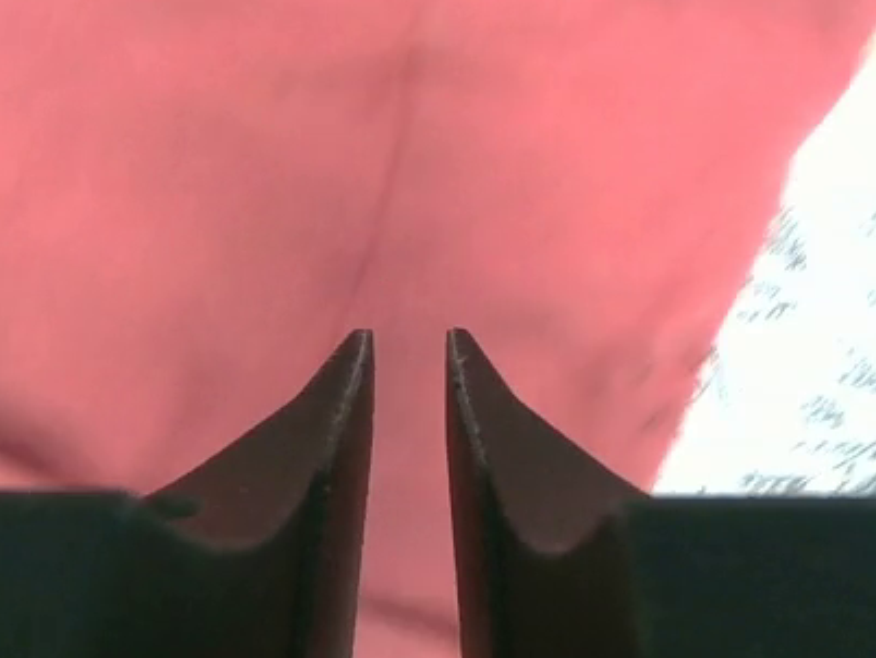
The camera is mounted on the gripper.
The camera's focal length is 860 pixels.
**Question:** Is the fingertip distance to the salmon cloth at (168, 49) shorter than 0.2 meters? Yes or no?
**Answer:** Yes

